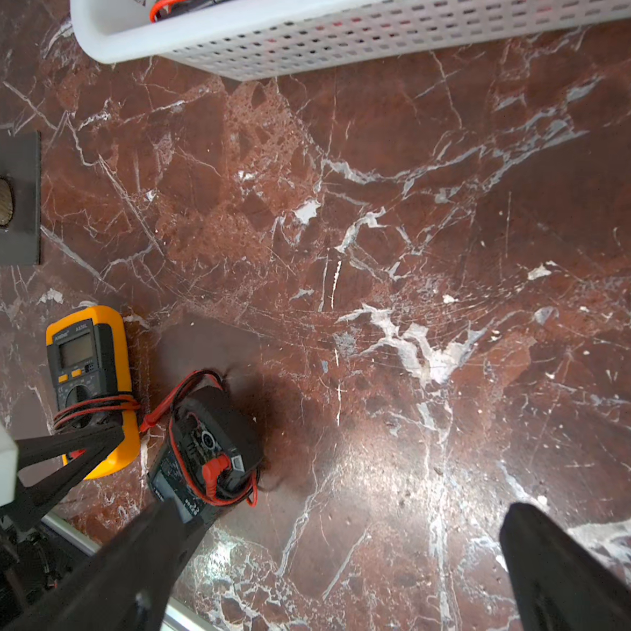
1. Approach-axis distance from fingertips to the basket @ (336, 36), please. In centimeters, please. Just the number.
18.1
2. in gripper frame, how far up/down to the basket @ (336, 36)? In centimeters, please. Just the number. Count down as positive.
-12.5
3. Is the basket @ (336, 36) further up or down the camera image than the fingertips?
up
